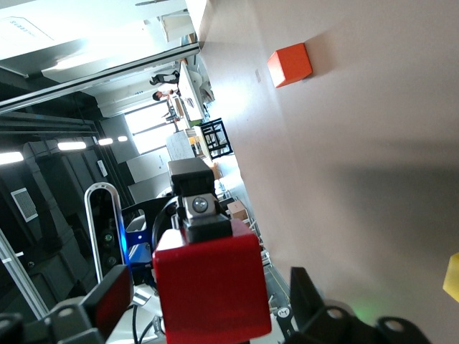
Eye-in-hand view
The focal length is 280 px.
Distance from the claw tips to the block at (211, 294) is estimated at 0.6 inches.
